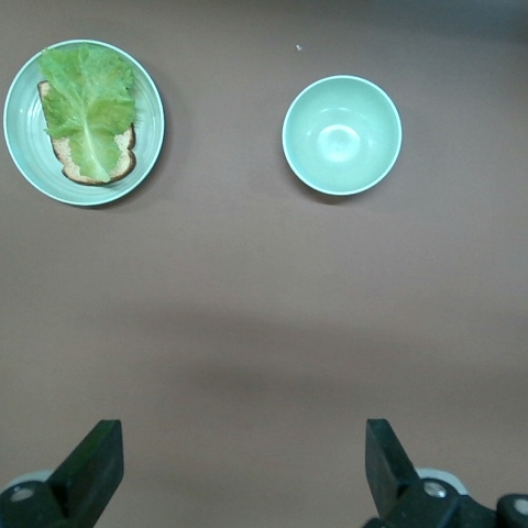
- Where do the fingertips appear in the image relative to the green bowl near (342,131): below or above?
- Below.
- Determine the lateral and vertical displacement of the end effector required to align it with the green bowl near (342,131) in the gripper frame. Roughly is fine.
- Right: 97 mm, up: 199 mm.
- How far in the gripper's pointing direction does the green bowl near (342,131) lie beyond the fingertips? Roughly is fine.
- Approximately 378 mm.
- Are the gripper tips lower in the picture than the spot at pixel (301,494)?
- No.
